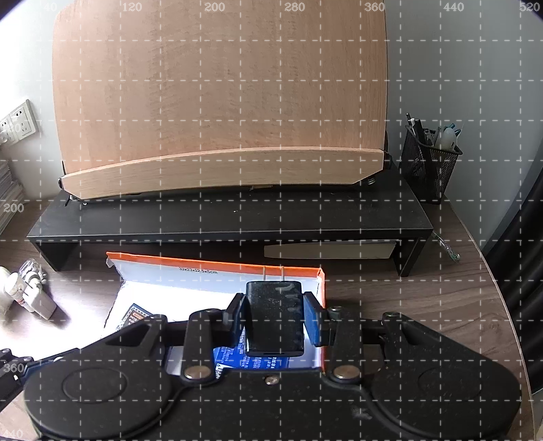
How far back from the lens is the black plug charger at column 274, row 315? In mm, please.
approx. 124 mm
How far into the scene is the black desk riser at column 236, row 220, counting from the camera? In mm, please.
approx. 223 mm
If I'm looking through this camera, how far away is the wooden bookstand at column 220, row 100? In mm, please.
approx. 220 mm
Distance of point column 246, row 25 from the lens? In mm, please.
approx. 184 mm
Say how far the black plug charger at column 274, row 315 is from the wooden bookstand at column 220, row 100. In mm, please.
approx. 196 mm
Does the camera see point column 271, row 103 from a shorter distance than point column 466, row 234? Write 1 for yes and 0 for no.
1
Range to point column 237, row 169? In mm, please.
approx. 238 mm
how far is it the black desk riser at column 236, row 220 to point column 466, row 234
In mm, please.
approx. 329 mm
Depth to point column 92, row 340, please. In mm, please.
approx. 206 mm
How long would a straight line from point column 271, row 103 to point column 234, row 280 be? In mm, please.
approx. 170 mm
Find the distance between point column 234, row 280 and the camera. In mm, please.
approx. 231 mm
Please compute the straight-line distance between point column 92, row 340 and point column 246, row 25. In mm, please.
approx. 357 mm
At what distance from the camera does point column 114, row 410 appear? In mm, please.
approx. 34 mm
